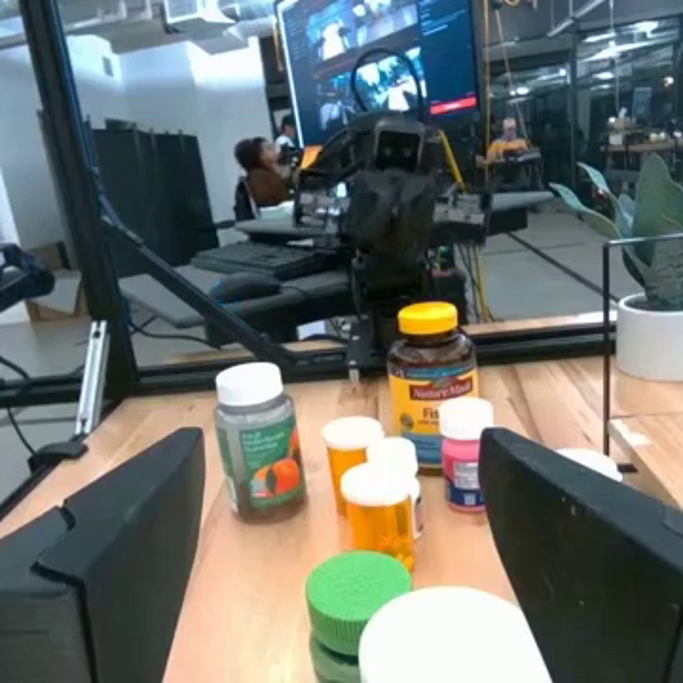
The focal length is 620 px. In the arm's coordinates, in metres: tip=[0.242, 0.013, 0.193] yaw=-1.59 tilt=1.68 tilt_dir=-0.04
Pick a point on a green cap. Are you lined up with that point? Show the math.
Green cap: at (357, 583)
Going straight down, the gripper lands: below the picture
Gap right in the picture ≈ 0.001 m
Gap up in the picture ≈ 0.122 m
Picture right, in the arm's axes = (cos(yaw), sin(yaw)) = (cos(-1.59), sin(-1.59)) = (-0.019, -1.000)
Picture up, in the arm's axes = (-sin(yaw), cos(yaw)) = (1.000, -0.019)
Move = gap right · picture right + gap up · picture up = 0.001 · (-0.019, -1.000) + 0.122 · (1.000, -0.019) = (0.122, -0.003) m
New position = tip + move = (0.242, 0.013) + (0.122, -0.003) = (0.364, 0.010) m
Distance to move = √(0.122² + (-0.003)²) = 0.122 m
Lined up (within 0.02 m)? 0.122 ≥ 0.02, so no
